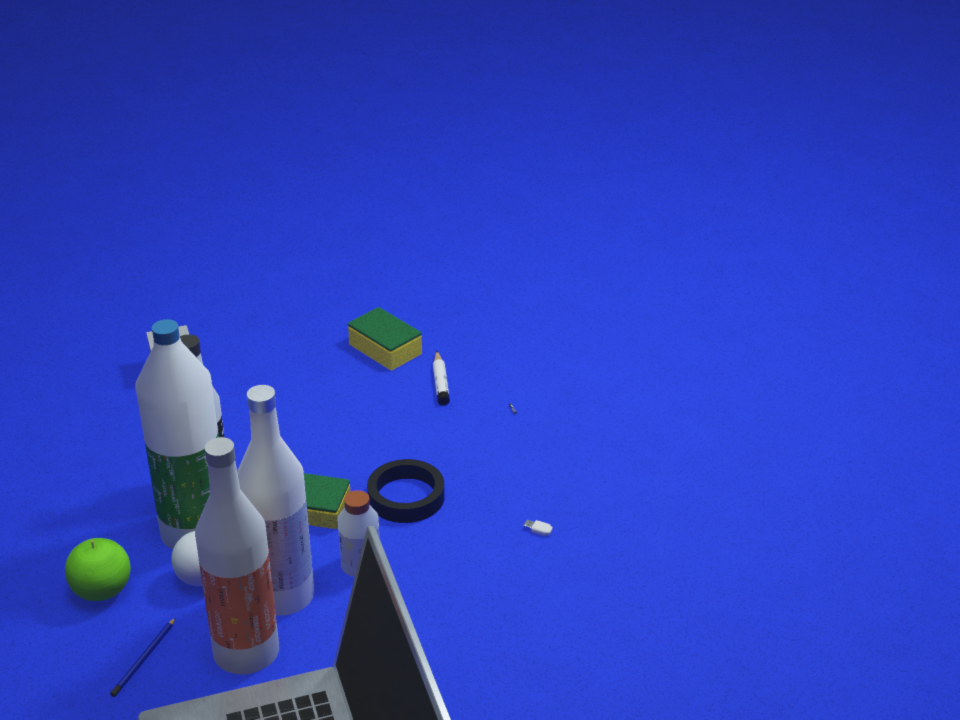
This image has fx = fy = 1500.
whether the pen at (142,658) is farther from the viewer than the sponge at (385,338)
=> No
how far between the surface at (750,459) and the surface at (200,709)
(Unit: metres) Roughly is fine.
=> A straight line from the surface at (750,459) to the surface at (200,709) would be 0.8 m long.
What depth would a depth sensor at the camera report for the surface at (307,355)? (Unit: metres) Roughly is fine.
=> Looking through the camera, the surface at (307,355) is about 2.2 m away.
